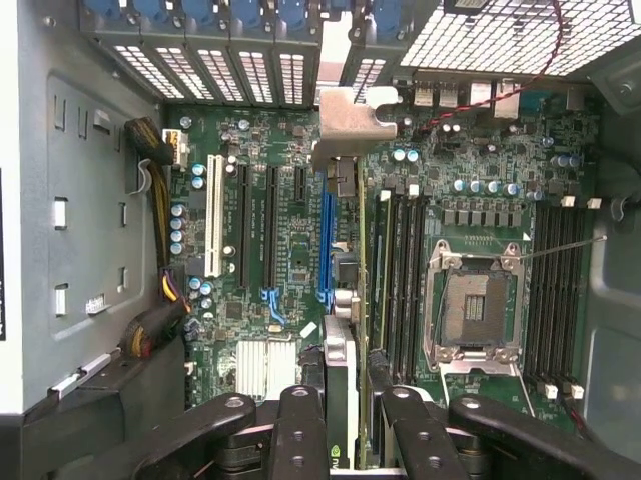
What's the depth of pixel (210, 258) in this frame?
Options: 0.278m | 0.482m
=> 0.278m
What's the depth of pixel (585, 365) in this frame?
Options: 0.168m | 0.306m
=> 0.306m
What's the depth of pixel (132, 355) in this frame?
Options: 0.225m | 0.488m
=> 0.225m
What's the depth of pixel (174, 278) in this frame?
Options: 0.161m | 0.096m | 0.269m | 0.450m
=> 0.269m
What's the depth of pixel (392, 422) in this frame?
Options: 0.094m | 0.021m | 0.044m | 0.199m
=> 0.094m
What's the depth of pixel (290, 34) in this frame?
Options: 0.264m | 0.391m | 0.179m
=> 0.179m
